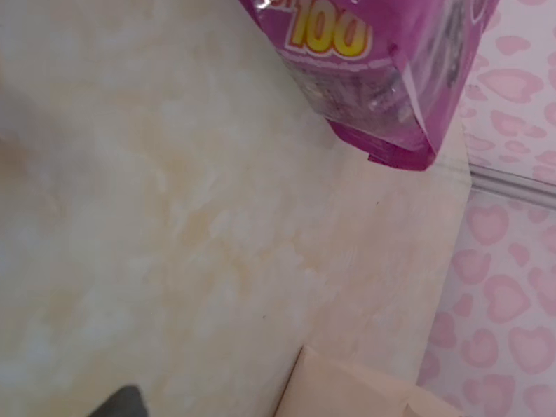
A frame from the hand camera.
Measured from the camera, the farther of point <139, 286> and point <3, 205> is point <139, 286>.
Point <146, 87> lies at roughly 14.6 cm from the camera.
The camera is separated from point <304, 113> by 22.8 cm.
